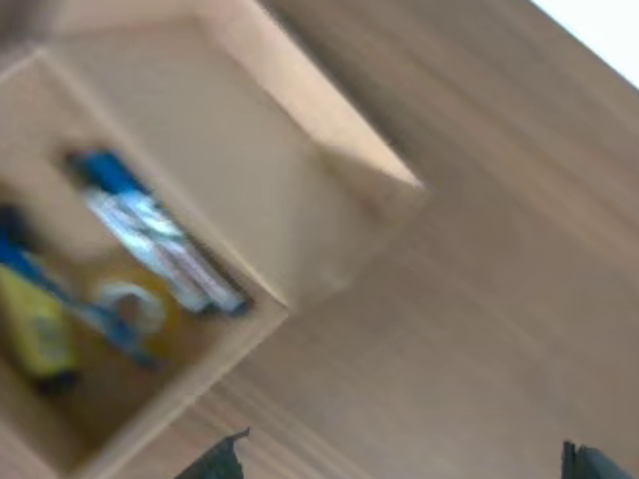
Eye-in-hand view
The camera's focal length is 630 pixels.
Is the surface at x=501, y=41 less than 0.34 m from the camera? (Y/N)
N

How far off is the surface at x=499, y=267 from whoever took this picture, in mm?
About 471 mm from the camera.

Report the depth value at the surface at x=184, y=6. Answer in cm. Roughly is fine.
Maybe 44 cm.

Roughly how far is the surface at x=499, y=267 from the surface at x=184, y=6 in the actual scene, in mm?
Close to 289 mm.

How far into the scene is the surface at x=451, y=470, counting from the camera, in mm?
Maybe 439 mm.

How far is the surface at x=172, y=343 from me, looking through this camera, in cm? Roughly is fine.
Somewhere near 43 cm.

